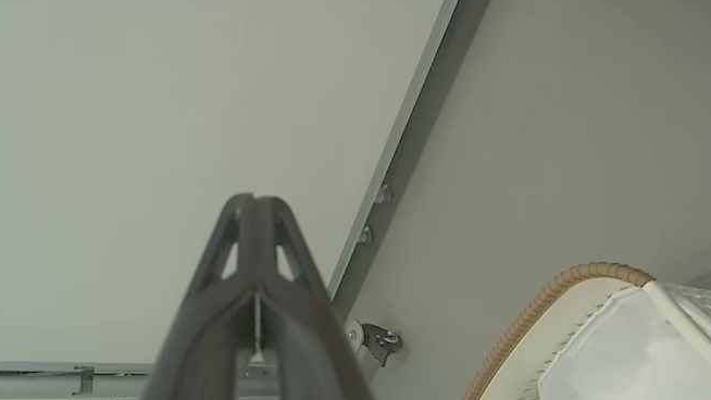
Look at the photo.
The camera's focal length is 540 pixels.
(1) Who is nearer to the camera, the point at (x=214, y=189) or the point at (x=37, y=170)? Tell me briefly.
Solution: That's the point at (x=37, y=170).
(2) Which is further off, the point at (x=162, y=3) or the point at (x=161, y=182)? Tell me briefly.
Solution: The point at (x=161, y=182), it's more distant.
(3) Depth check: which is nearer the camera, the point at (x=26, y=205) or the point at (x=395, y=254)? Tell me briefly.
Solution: It's the point at (x=26, y=205).
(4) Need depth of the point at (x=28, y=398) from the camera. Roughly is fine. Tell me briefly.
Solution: It's 77 cm away.
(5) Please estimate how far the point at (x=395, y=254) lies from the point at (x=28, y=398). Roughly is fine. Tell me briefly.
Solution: They're about 64 cm apart.
